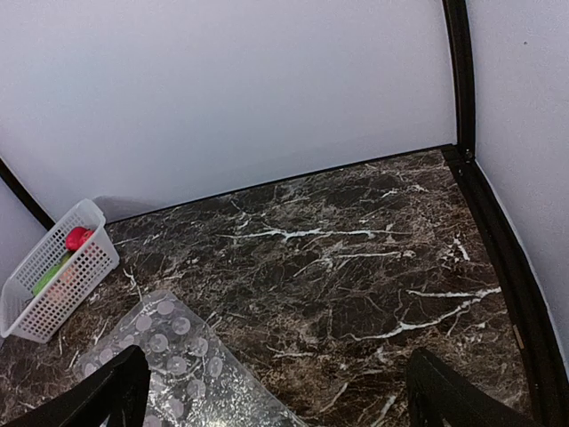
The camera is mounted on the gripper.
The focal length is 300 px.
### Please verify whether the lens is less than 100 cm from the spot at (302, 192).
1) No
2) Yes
2

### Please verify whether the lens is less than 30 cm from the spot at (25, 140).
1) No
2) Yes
1

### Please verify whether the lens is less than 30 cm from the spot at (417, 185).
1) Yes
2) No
2

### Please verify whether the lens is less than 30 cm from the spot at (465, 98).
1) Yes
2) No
2

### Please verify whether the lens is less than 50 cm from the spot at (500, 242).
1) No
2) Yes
2

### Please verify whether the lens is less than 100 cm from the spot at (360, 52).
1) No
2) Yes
2

